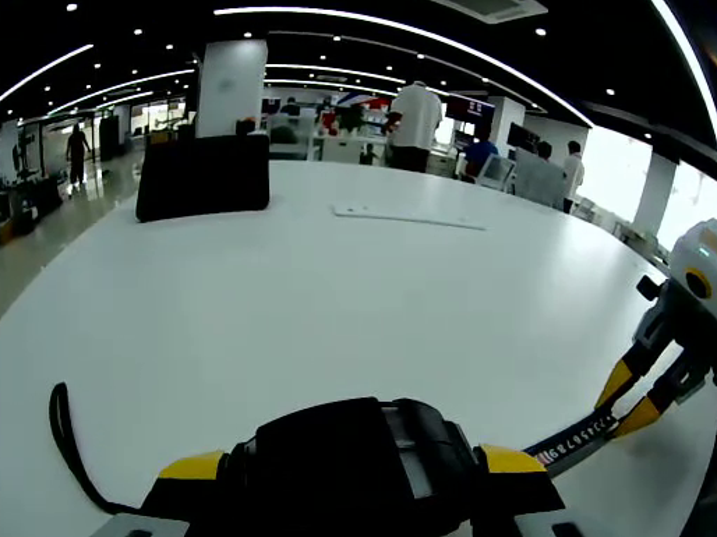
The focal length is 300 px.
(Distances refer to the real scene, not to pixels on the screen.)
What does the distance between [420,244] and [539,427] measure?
27.3 centimetres

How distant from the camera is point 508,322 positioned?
0.836ft

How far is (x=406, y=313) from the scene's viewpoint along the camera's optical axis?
0.250 m

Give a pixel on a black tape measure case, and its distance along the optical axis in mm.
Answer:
(355, 491), 54 mm

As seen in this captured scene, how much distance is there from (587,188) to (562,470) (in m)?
6.485

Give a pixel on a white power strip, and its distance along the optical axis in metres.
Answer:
[408, 215], 0.482 metres

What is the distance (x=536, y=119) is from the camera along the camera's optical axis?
566.0 cm

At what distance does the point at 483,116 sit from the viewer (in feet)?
14.063

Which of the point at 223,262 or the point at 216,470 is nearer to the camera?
the point at 216,470

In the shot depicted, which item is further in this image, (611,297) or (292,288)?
(611,297)

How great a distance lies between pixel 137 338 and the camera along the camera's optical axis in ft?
0.593

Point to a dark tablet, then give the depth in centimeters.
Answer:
[202, 177], 42.3 centimeters

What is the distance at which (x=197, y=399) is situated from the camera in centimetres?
14.9

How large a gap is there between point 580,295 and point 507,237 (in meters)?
0.176

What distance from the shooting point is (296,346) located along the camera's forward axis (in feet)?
0.660

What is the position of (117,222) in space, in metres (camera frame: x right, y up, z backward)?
(-0.408, 0.095, -0.377)

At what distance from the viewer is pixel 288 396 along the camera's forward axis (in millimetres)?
163

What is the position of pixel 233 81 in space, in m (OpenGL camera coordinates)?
(-2.082, 3.232, -3.952)

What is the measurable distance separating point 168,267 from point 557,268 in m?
0.545

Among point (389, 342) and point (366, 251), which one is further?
point (366, 251)
